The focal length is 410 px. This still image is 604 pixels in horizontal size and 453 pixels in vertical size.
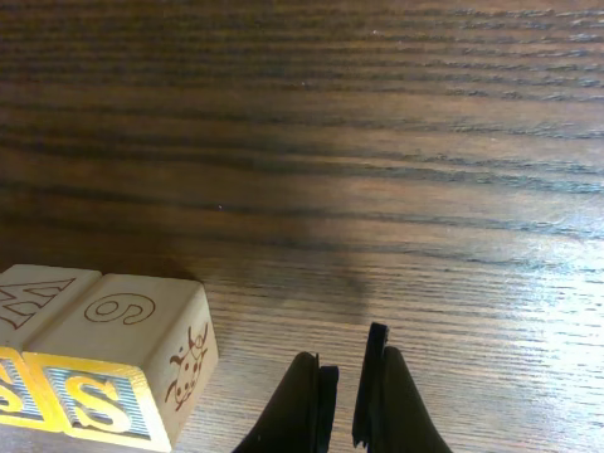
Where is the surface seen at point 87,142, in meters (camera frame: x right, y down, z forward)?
(-0.051, -0.020, 0.099)

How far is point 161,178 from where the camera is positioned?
9.9 cm

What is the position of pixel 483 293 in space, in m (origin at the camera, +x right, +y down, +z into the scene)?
(0.043, 0.016, 0.094)

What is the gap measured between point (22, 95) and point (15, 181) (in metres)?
0.025

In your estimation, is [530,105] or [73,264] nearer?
[530,105]

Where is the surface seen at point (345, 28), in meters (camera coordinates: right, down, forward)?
(0.008, -0.037, 0.075)

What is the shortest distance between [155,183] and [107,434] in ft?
0.205

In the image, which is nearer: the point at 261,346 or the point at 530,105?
the point at 530,105

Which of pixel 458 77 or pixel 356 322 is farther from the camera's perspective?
pixel 356 322

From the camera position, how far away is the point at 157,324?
9.6 cm

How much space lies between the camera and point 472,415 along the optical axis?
11.4cm

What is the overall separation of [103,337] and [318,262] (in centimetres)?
5.1

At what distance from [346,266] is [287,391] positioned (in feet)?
0.122

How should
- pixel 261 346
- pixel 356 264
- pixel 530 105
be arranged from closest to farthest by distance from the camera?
pixel 530 105 < pixel 356 264 < pixel 261 346

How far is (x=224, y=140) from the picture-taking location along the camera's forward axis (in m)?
0.091

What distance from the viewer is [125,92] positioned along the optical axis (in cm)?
9.1

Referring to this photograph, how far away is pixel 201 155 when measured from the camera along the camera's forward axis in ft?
0.308

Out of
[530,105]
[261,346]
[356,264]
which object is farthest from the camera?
[261,346]

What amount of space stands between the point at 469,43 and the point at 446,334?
0.068 meters

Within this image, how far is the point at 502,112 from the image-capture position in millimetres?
75

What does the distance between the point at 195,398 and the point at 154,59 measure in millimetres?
84

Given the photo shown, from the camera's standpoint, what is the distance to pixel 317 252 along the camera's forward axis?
0.099 m

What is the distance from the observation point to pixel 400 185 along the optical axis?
0.087 metres
